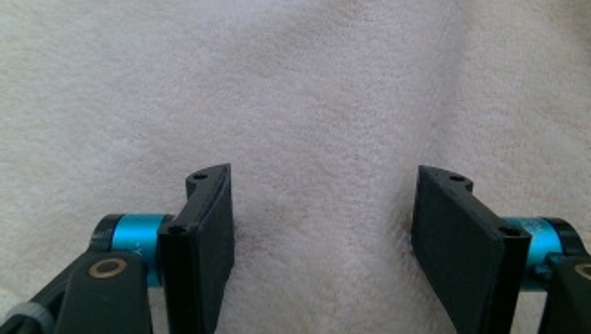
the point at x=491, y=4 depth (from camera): 17cm.
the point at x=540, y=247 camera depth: 8cm.
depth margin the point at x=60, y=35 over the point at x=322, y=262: 4cm.
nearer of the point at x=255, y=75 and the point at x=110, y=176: The point at x=110, y=176.
